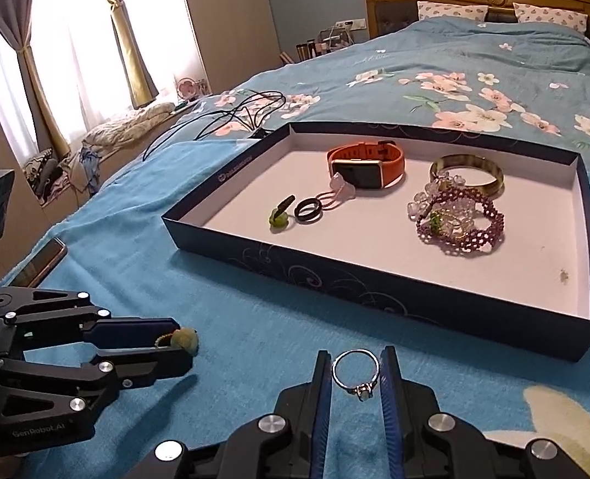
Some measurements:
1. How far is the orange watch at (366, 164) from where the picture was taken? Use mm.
257 millimeters from the camera.
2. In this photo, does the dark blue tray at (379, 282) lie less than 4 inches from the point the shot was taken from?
No.
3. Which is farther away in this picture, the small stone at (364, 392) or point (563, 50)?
point (563, 50)
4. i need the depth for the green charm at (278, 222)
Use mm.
It's 257 millimeters away.
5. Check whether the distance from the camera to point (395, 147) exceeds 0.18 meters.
Yes.
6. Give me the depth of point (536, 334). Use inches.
About 4.7 inches from the camera.
